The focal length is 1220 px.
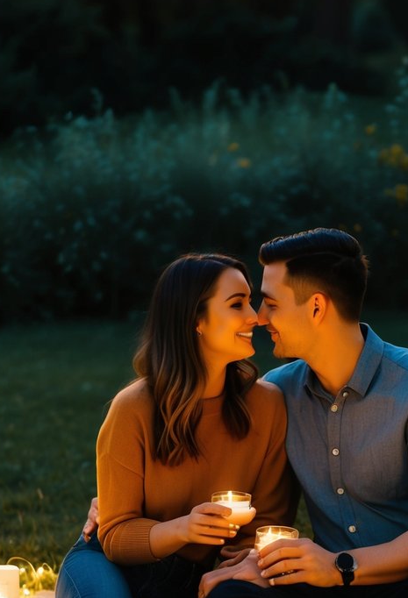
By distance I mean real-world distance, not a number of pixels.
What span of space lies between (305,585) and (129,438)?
28.0 inches

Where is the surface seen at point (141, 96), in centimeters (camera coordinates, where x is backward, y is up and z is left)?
(-1933, 319, 98)

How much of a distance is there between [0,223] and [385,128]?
6.84 m

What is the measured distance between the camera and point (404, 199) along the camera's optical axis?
33.8 ft

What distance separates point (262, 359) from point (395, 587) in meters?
5.51

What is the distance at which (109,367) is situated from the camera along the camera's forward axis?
896 centimetres

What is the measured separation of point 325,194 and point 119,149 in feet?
6.11

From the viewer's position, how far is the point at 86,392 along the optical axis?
828 cm

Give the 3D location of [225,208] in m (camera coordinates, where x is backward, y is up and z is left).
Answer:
(-10.36, 0.77, -0.18)

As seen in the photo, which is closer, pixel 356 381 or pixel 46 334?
pixel 356 381

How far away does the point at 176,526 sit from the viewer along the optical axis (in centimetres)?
367

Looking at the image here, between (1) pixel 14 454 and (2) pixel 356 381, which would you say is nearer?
(2) pixel 356 381

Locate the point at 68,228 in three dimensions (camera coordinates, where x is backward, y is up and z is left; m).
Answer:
(-10.41, 0.60, 1.14)

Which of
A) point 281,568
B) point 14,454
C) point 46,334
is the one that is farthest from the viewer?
point 46,334

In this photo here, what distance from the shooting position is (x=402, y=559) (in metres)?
3.52

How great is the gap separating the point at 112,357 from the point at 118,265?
132cm

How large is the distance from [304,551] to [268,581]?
181mm

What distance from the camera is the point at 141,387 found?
3.91m

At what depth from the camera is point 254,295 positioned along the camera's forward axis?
33.1 feet

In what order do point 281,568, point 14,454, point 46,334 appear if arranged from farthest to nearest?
point 46,334
point 14,454
point 281,568

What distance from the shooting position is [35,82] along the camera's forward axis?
58.1 feet

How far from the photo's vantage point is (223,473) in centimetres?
394

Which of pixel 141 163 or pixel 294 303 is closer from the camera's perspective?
pixel 294 303
